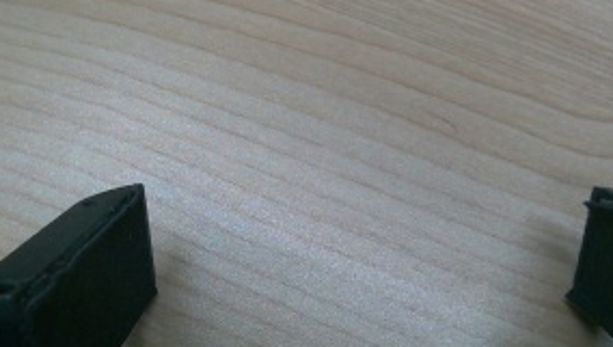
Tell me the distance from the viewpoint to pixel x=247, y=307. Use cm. 9.6
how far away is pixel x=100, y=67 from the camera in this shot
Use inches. 4.8
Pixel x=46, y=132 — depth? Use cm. 11.4
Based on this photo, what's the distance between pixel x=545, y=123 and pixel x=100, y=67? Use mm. 111
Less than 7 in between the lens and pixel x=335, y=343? Yes.
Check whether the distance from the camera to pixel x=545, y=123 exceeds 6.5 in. No.
